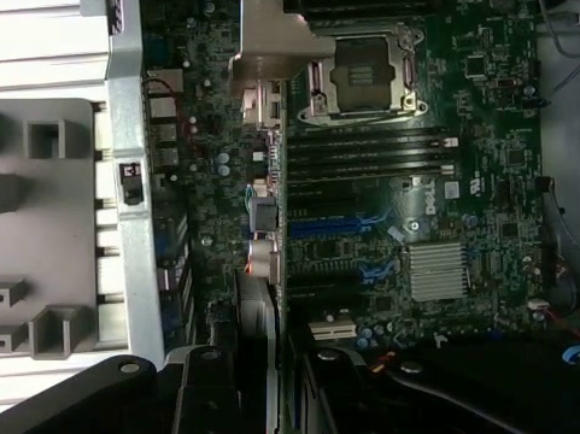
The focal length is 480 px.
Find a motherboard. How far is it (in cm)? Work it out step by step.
Pixel: (406, 210)
Edges: (337, 18), (364, 348)
Apparent size = √((364 - 337)² + (348 - 18)²) = 331 px
Physical size ≈ 26.0 cm
Distance from the camera = focal length × physical size / apparent size = 480 × 26.0 / 331 = 37.7 cm
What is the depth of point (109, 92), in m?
0.220
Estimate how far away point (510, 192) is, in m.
0.377
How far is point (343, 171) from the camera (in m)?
0.372
